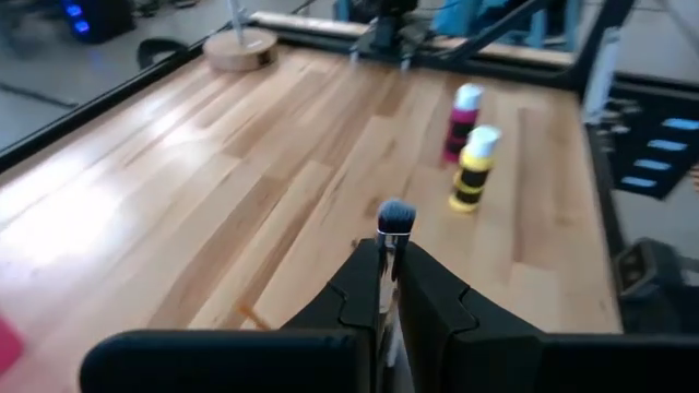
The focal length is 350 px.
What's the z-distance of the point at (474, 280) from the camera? approx. 0.346 metres
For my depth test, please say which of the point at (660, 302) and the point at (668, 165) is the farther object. the point at (668, 165)
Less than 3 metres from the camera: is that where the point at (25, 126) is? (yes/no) yes
